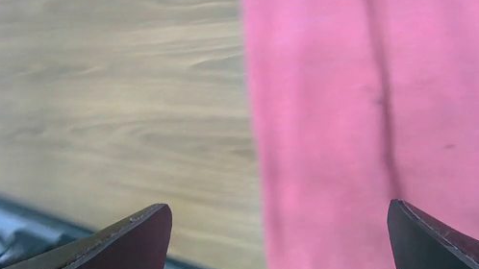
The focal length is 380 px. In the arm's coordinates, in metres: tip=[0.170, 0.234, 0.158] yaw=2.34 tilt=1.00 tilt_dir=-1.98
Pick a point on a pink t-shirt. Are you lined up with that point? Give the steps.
Pink t-shirt: at (422, 60)
Where the gripper would land if it went straight down: (382, 192)
Error right in the image ≈ 0.030 m
Error up in the image ≈ 0.087 m
Image right, in the arm's axes = (cos(yaw), sin(yaw)) = (cos(2.34), sin(2.34)) = (-0.696, 0.718)
Image up, in the arm's axes = (-sin(yaw), cos(yaw)) = (-0.718, -0.696)
Move = error right · image right + error up · image up = 0.030 · (-0.696, 0.718) + 0.087 · (-0.718, -0.696) = (-0.083, -0.039) m
Target = tip + move = (0.170, 0.234) + (-0.083, -0.039) = (0.087, 0.195) m
Length of the move = √((-0.083)² + (-0.039)²) = 0.092 m
Lined up (within 0.02 m)? 0.092 ≥ 0.02, so no
